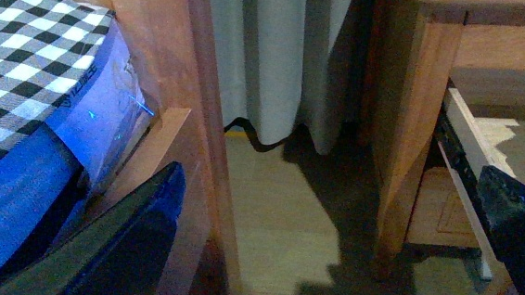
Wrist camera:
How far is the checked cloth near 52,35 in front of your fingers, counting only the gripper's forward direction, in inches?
Roughly 5.8 inches ahead of the tips.

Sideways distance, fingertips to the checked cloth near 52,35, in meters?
Maybe 0.165 meters to the left.

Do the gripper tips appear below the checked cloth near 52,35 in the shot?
Yes.

